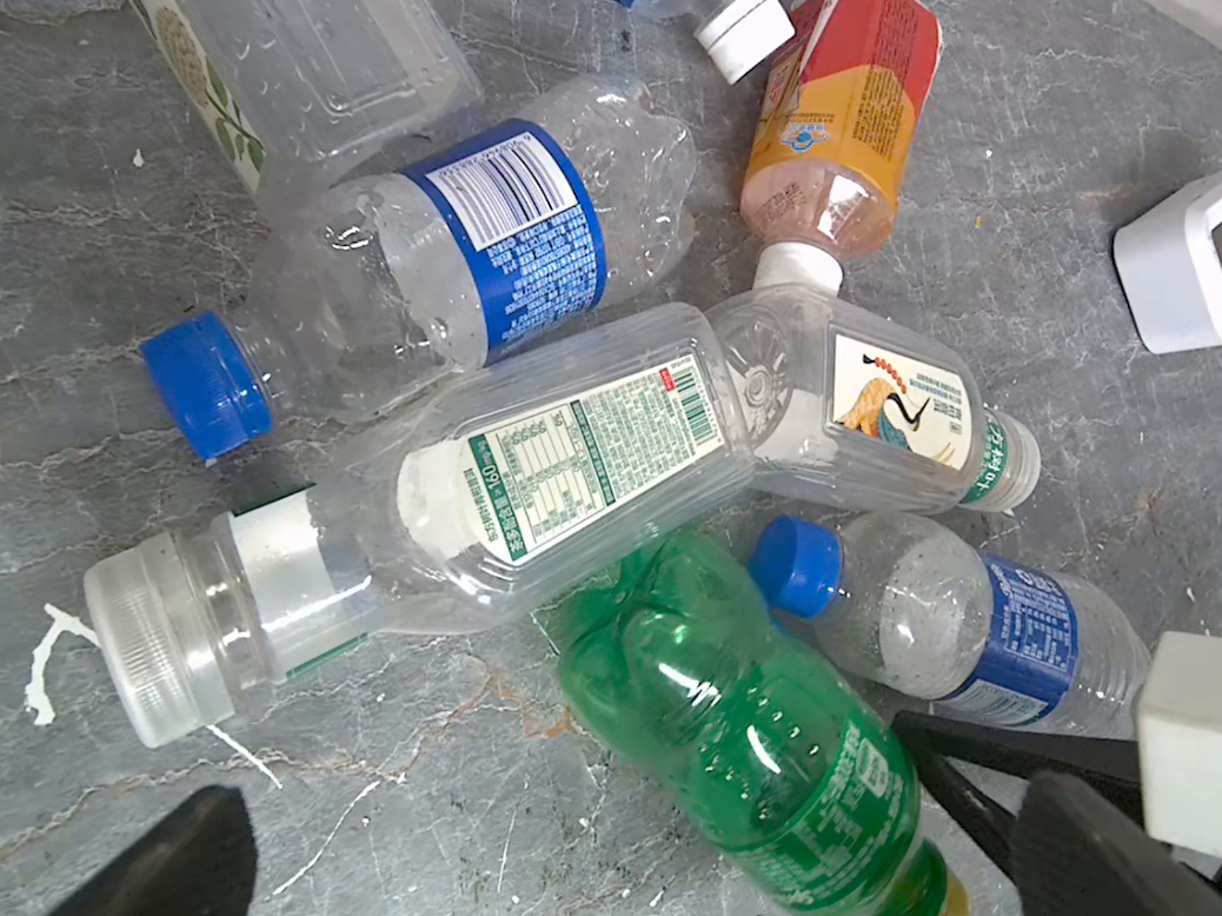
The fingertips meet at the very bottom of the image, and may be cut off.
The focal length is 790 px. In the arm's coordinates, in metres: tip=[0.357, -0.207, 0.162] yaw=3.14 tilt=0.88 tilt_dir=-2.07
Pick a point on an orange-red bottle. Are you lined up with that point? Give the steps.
Orange-red bottle: at (849, 110)
Going straight down, the gripper lands at: (361, 726)
Offset right in the image ≈ 0.140 m
Offset up in the image ≈ 0.190 m
Image right, in the arm's axes = (cos(yaw), sin(yaw)) = (cos(3.14), sin(3.14)) = (-1.000, 0.002)
Image up, in the arm's axes = (-sin(yaw), cos(yaw)) = (-0.002, -1.000)
Move = offset right × image right + offset up × image up = 0.140 × (-1.000, 0.002) + 0.190 × (-0.002, -1.000) = (-0.140, -0.190) m
Goal = tip + move = (0.357, -0.207) + (-0.140, -0.190) = (0.217, -0.397) m
Distance to move = √((-0.140)² + (-0.190)²) = 0.236 m
Lined up (within 0.02 m)? 0.236 ≥ 0.02, so no
